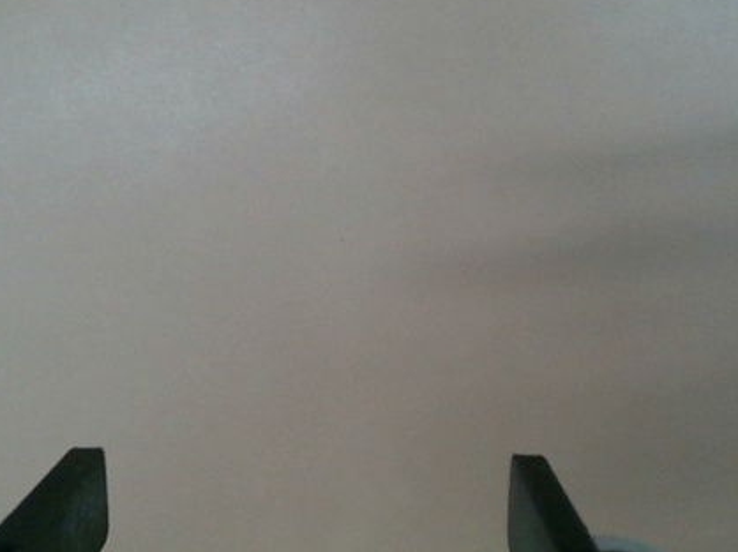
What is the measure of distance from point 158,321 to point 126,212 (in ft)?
0.37

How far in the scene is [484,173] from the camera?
0.64 m

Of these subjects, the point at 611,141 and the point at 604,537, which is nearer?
the point at 611,141

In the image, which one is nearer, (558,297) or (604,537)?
(558,297)

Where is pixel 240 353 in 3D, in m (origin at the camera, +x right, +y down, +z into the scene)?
(-0.129, 0.077, 0.691)

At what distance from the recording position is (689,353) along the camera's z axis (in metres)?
0.69

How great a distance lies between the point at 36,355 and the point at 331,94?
400 mm

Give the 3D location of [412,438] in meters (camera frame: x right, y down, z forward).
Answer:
(0.044, 0.165, 0.712)

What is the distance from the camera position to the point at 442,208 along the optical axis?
652mm

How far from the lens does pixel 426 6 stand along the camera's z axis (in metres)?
0.61

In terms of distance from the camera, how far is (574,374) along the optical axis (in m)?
0.69

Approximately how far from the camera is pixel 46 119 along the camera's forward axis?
634mm

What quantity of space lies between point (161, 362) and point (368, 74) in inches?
13.86

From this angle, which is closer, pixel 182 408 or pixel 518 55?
pixel 518 55

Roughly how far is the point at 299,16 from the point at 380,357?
0.34 meters

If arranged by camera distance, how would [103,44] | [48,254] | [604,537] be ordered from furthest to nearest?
[604,537]
[48,254]
[103,44]

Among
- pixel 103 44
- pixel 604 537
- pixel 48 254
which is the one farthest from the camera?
pixel 604 537

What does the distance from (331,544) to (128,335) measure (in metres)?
0.31

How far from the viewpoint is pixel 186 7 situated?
0.61 metres

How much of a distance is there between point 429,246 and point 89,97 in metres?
0.35

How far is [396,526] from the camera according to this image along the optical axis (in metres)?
0.74

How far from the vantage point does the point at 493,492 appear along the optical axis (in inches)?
28.57

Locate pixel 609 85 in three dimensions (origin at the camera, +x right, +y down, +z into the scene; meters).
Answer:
(0.221, -0.175, 0.622)
